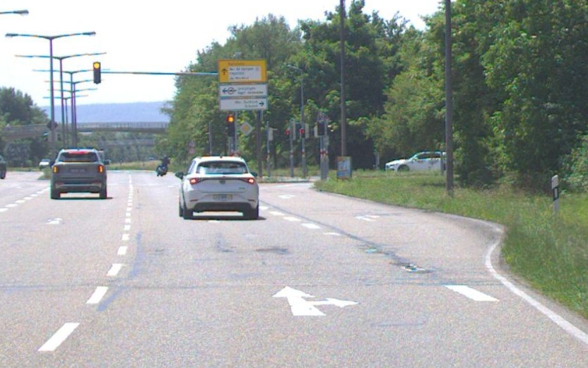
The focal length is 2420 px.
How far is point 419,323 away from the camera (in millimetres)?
20901

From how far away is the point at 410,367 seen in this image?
658 inches

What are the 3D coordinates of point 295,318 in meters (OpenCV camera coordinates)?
(0.02, 1.18, 21.42)

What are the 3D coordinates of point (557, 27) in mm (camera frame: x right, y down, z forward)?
(8355, -4923, 76578)

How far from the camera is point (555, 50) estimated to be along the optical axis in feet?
248

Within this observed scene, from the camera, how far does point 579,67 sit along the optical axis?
3079 inches

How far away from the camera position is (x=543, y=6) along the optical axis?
77409 millimetres

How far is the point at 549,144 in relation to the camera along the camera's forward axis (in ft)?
255

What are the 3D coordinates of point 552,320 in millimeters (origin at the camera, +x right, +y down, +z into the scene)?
(2252, 1185, 21026)

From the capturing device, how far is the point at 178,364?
16995 mm

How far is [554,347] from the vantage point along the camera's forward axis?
59.7 ft

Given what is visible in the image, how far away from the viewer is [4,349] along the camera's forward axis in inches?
716
